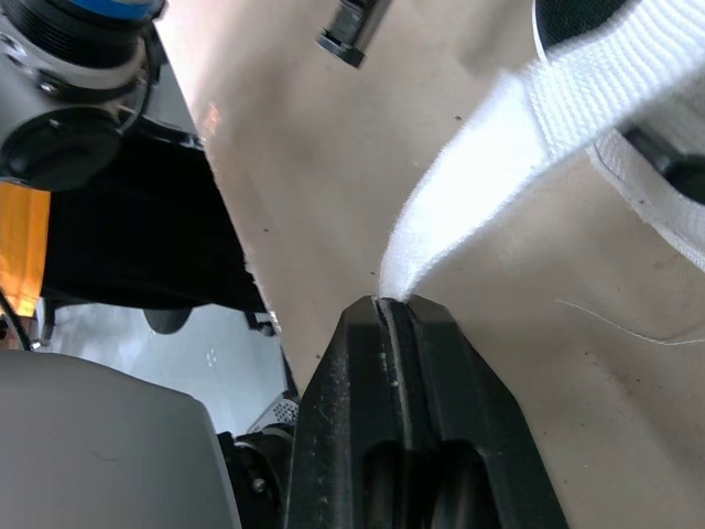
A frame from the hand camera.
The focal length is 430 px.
the spot at 590,292 camera distance = 11.0 centimetres
the spot at 105,57 distance from viewpoint = 19.5 centimetres
camera-to-spot at 356,182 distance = 17.7 centimetres
the spot at 642,408 camera range = 9.9 centimetres
depth reading for the spot at 611,220 = 10.9 centimetres
deeper object, the spot at 682,402 vs the spot at 447,388 = the spot at 682,402
